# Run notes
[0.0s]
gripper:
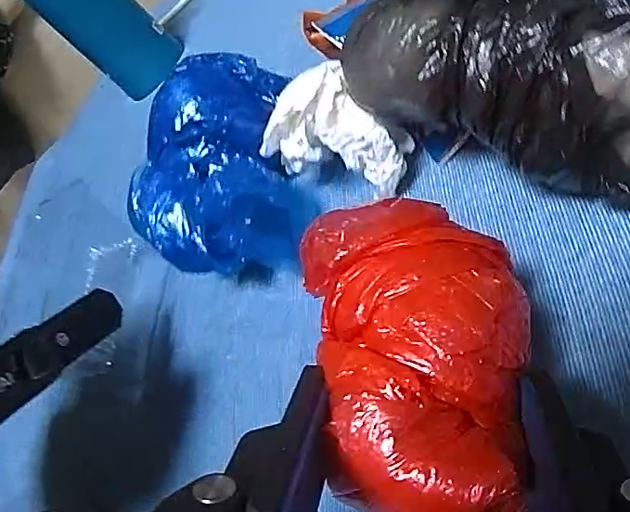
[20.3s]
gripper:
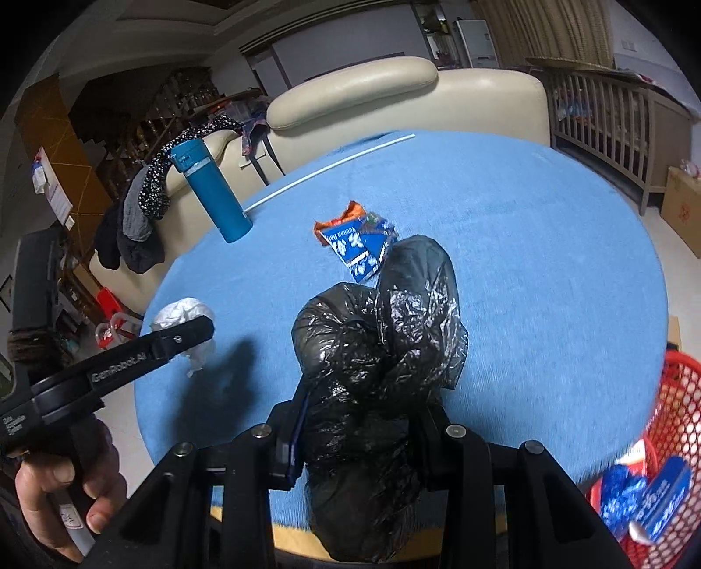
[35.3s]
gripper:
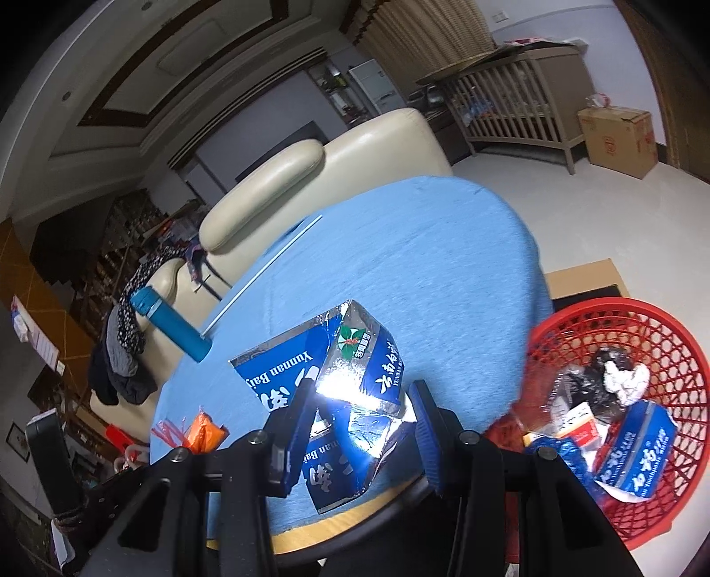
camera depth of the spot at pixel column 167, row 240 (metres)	2.774
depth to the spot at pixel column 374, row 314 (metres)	0.314
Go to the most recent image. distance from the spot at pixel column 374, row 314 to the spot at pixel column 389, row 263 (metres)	0.095
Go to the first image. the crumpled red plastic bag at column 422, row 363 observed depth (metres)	0.103
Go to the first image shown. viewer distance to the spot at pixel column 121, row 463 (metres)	0.231
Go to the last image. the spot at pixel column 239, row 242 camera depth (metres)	0.853
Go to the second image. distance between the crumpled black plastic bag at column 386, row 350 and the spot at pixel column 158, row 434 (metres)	0.279
